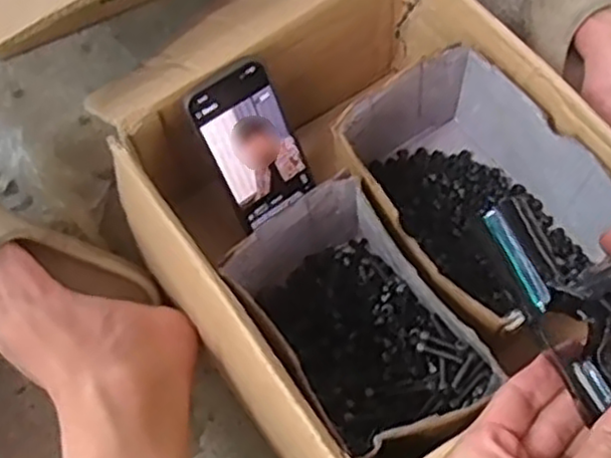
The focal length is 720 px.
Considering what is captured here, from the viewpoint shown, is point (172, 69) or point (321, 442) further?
point (172, 69)

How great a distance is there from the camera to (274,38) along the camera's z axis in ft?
1.84

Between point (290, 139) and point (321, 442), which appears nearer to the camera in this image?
point (321, 442)

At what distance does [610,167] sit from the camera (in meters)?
0.52

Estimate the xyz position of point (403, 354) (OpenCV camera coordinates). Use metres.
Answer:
(0.074, 0.095, 0.545)

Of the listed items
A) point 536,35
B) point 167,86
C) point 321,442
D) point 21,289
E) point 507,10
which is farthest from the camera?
point 507,10

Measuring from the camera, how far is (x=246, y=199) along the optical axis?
59.0 cm

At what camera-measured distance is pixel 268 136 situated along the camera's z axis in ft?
1.88

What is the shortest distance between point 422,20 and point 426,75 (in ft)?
0.23

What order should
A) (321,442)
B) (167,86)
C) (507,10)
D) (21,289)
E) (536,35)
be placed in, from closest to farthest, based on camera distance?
(321,442) < (21,289) < (167,86) < (536,35) < (507,10)

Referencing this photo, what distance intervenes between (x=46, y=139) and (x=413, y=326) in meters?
0.37

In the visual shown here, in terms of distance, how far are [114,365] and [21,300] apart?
0.239ft

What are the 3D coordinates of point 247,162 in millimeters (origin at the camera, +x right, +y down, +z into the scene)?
(-46, -53, 575)

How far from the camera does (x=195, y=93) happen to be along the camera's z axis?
0.54 metres

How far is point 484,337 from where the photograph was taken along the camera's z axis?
0.48 meters

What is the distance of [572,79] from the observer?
0.65m

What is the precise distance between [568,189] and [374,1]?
224 millimetres

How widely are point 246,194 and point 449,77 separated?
0.19 metres

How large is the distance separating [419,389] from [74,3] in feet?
1.25

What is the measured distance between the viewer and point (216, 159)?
21.97 inches

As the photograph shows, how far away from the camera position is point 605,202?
535 millimetres

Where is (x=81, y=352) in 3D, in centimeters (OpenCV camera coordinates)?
(-14.4, 7.9, 47.4)

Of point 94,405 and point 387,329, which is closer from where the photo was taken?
point 94,405
